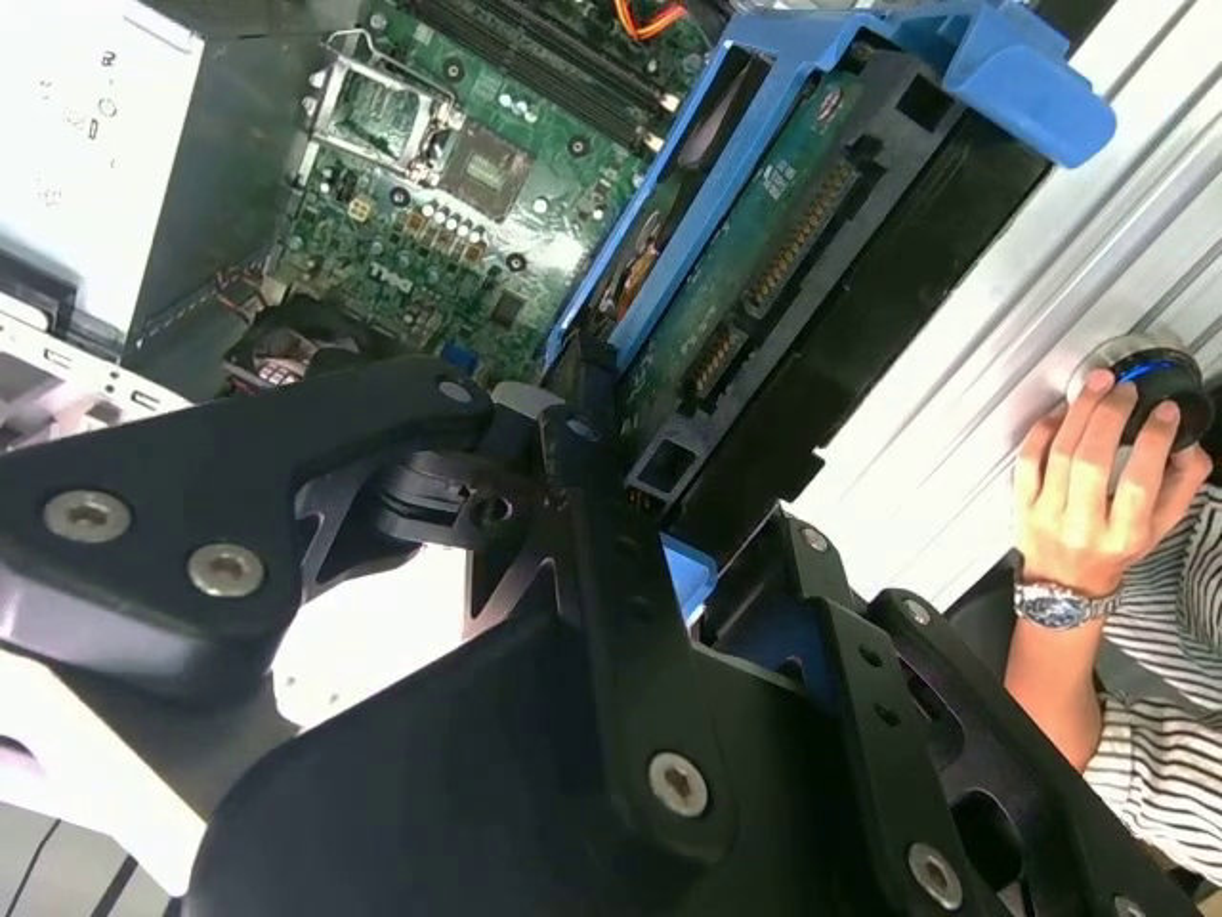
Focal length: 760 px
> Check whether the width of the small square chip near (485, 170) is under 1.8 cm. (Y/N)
N
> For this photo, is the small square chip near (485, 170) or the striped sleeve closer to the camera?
the small square chip
